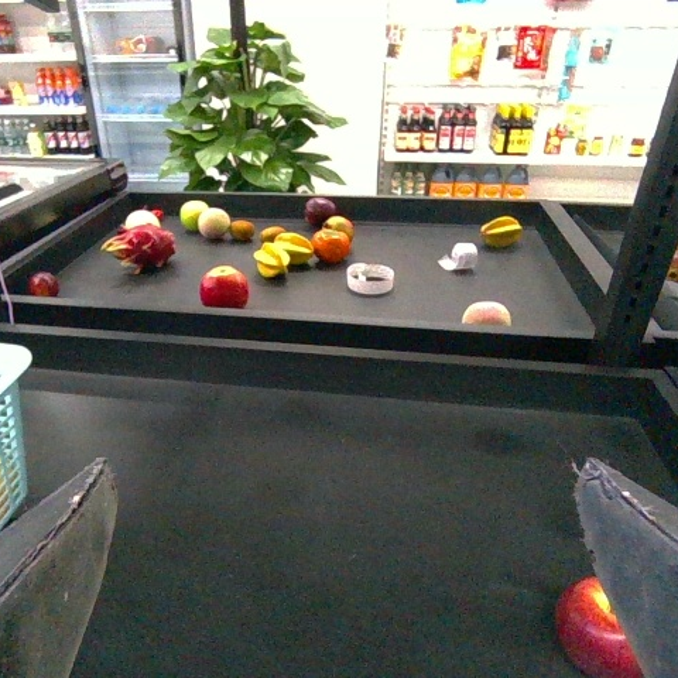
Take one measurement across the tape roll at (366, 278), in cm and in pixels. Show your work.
Physical size ≈ 9.1 cm
Edge pixels: (348, 278), (393, 278)
Size in pixels = 393 − 348 = 45 px
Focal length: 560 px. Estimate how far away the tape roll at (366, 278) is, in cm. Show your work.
Depth = focal length × physical size ÷ size in pixels = 560 × 9.1 ÷ 45 = 113.2 cm
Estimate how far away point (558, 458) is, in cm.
70.3
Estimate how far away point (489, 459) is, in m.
0.708
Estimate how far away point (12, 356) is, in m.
0.562
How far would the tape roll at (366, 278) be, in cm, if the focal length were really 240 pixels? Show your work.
Depth = focal length × physical size ÷ size in pixels = 240 × 9.1 ÷ 45 = 48.5 cm
